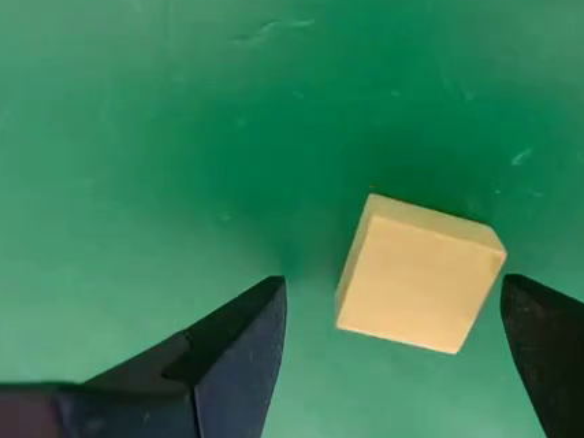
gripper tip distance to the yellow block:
0.016 m
